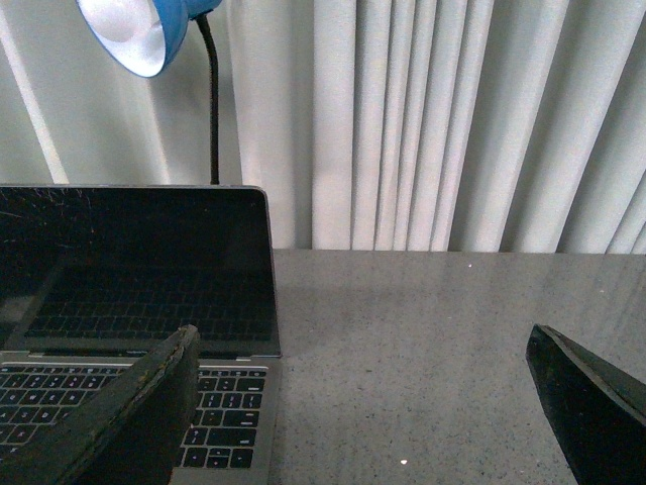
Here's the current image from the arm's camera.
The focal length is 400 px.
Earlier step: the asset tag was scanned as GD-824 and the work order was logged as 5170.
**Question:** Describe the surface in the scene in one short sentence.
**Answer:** It is a flat, grey, speckled surface.

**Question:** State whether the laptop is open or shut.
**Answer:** Open

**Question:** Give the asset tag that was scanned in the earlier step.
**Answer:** GD-824

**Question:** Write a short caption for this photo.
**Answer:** Laptop and blue lamp by pale curtains

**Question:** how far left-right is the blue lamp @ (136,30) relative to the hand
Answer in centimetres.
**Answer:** Left 17.8 cm

